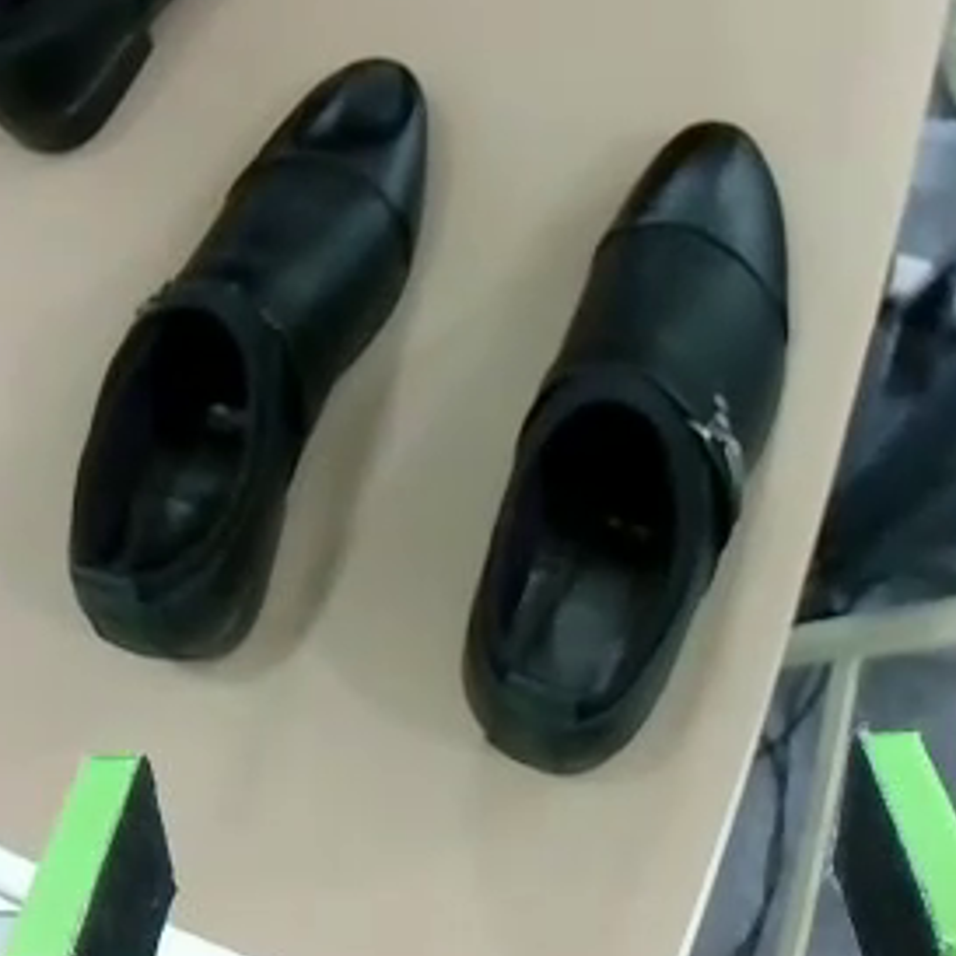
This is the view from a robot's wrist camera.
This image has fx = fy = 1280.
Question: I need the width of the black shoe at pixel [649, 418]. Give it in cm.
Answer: Approx. 8.0 cm

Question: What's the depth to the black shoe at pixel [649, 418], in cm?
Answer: Approx. 42.1 cm

